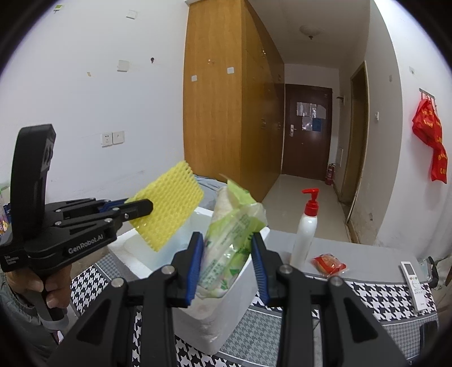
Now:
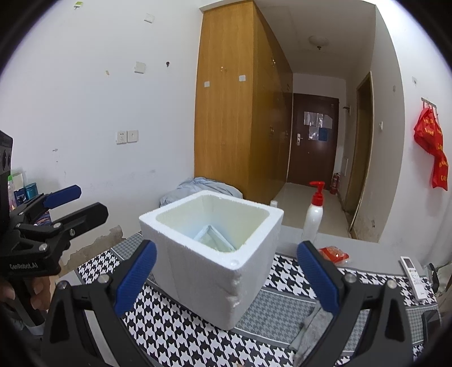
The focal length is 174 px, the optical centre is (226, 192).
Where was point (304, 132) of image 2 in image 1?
[297, 123]
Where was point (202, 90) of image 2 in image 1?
[189, 84]
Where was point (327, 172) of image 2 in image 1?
[322, 163]
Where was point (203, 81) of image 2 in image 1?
[190, 75]
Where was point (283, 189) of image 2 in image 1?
[278, 181]
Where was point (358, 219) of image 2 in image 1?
[355, 212]
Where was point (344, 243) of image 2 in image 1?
[341, 249]
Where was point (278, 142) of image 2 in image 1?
[271, 134]
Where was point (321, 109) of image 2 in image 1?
[314, 99]
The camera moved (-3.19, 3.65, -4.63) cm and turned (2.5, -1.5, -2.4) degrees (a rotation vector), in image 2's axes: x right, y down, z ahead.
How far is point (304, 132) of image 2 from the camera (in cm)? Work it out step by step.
Same point in image 1: (297, 123)
Lens distortion: too large to triangulate
Estimated depth ≈ 334.6 cm
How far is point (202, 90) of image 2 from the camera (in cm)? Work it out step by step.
Same point in image 1: (189, 84)
Lens distortion: too large to triangulate
Estimated depth ≈ 146.3 cm
